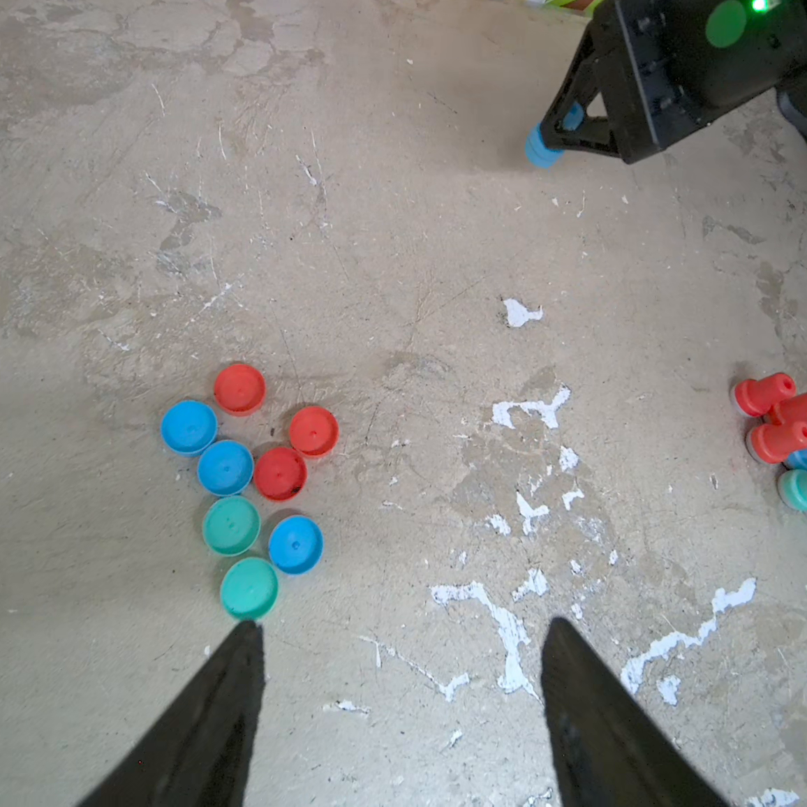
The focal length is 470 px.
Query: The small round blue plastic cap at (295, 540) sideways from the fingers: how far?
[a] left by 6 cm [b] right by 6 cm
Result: a
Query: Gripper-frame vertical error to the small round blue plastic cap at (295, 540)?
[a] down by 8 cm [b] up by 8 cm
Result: a
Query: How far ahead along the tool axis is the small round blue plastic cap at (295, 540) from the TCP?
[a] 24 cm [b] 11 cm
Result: b
